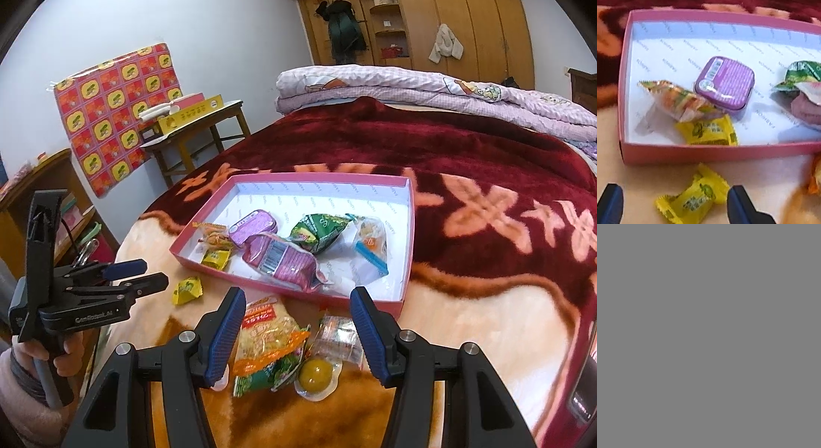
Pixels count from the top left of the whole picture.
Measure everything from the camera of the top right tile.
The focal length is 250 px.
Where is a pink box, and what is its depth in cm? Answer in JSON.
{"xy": [724, 154], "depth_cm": 17.2}
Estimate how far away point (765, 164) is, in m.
0.19
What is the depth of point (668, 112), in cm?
19.2
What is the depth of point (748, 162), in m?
0.19
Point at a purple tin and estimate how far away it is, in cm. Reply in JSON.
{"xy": [724, 84], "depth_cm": 21.3}
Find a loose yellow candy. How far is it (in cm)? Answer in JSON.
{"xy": [692, 202], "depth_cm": 15.4}
